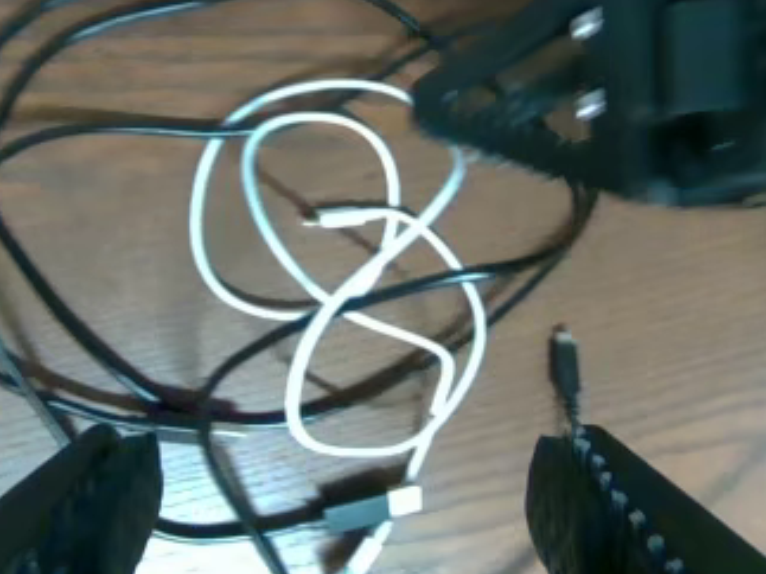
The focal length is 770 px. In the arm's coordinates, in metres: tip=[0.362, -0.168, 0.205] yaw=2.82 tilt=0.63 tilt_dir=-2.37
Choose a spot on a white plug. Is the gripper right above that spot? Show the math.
White plug: pixel (366, 553)
Going straight down, the gripper lands at: (171, 332)
Error right in the picture ≈ 0.081 m
Error up in the picture ≈ -0.090 m
Picture right, in the arm's axes = (cos(yaw), sin(yaw)) = (cos(2.82), sin(2.82)) = (-0.949, 0.316)
Picture up, in the arm's axes = (-sin(yaw), cos(yaw)) = (-0.316, -0.949)
Move = error right * picture right + error up * picture up = 0.081 * (-0.949, 0.316) + (-0.090) * (-0.316, -0.949) = (-0.048, 0.111) m
Target = tip + move = (0.362, -0.168) + (-0.048, 0.111) = (0.314, -0.057) m
Length of the move = sqrt((-0.048)^2 + 0.111^2) = 0.121 m
Lined up (within 0.02 m)? 0.121 >= 0.02, so no
